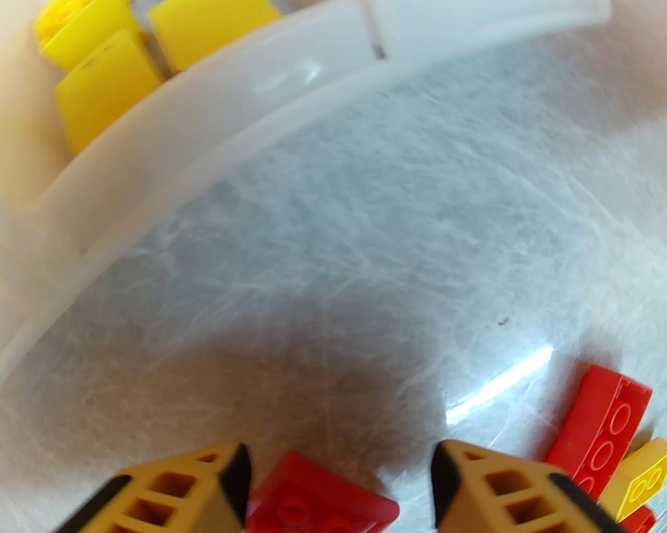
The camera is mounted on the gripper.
Prompt: How do I get my jaws over to the small red brick @ (318, 502)? Need all three directions. (Unit: centimeters) A rough figure will do.
Response: right 0, down 2, back 1

